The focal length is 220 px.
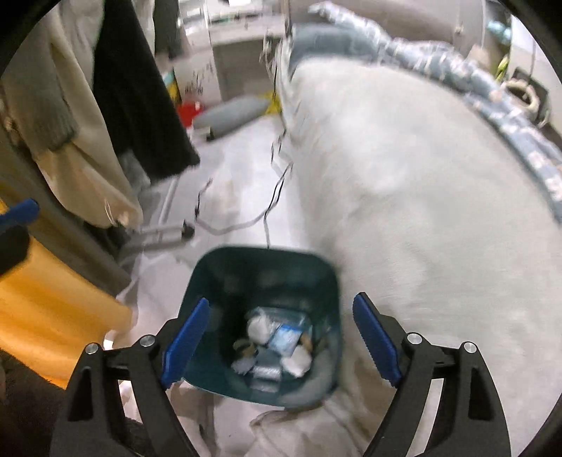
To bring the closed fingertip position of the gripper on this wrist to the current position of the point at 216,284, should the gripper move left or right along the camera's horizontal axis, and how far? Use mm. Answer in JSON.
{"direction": "left", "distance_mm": 117}

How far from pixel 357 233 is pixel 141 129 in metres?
0.455

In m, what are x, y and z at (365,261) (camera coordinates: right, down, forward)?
(0.086, 0.025, 0.206)

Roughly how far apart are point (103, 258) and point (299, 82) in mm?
832

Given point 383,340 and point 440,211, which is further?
point 440,211

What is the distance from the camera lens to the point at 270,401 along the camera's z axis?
0.225 m

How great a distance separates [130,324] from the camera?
52.4 cm

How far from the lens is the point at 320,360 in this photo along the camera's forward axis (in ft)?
1.334

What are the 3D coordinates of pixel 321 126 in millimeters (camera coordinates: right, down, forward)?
(78, -213, 375)

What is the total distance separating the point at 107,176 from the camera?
1.006ft

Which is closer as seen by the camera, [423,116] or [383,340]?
[383,340]

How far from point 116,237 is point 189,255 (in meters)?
0.328

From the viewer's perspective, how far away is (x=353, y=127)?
282 millimetres

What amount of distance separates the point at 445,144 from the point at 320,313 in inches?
15.13

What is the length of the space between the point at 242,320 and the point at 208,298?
19.8 cm

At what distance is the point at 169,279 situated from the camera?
2.014 ft

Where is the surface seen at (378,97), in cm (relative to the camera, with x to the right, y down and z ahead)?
(18.8, -26.8, 32.3)

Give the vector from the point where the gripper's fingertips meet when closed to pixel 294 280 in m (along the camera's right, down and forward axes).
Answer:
(0.024, 0.043, 0.260)

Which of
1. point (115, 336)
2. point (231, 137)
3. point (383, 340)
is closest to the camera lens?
point (383, 340)

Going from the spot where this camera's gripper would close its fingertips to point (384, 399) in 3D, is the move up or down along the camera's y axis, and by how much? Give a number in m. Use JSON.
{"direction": "down", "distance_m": 0.108}

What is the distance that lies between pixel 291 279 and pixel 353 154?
240mm

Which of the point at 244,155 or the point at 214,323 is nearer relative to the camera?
the point at 214,323

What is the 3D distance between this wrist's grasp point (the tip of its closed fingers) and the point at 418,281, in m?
0.110

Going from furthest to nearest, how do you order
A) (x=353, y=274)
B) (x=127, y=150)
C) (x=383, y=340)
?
1. (x=127, y=150)
2. (x=353, y=274)
3. (x=383, y=340)

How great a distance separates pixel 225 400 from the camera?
0.409 m

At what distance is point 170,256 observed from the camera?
0.661 metres

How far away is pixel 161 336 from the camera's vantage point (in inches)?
2.83
